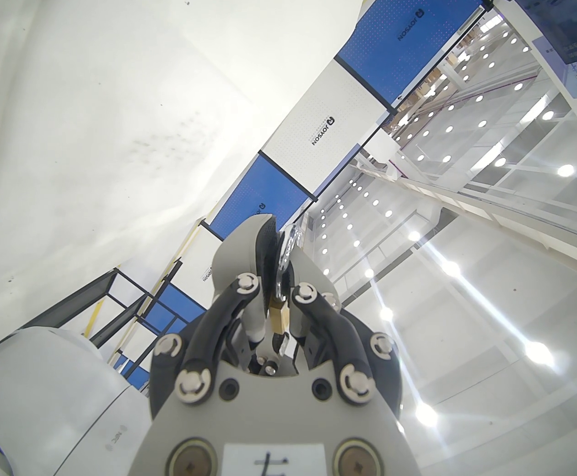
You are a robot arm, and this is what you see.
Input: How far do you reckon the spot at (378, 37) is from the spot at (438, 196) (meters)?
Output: 7.731
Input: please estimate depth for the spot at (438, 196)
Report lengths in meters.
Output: 8.451
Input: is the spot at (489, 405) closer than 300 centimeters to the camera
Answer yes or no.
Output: no
